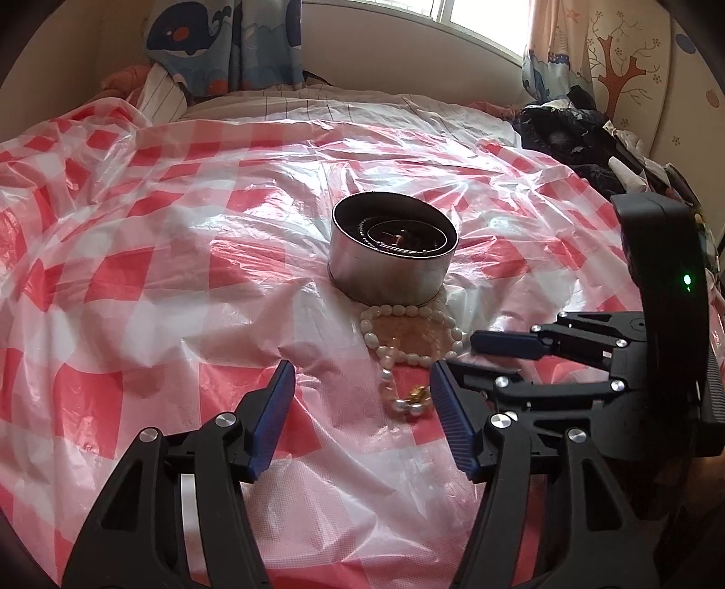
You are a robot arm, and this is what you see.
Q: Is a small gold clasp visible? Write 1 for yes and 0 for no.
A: 1
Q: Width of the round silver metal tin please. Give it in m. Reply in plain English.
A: A gripper closing on the round silver metal tin needs an opening of about 0.086m.
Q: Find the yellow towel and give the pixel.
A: I can't answer that: there isn't a yellow towel in the photo.
